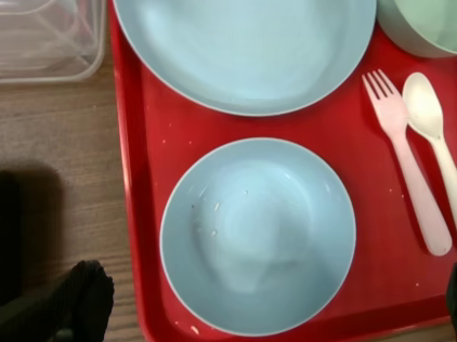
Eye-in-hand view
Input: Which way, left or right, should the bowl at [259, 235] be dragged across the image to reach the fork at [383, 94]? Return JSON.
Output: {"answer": "right"}
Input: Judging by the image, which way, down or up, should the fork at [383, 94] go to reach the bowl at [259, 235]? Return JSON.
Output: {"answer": "down"}
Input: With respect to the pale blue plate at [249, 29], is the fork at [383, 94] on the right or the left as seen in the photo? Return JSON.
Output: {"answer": "right"}
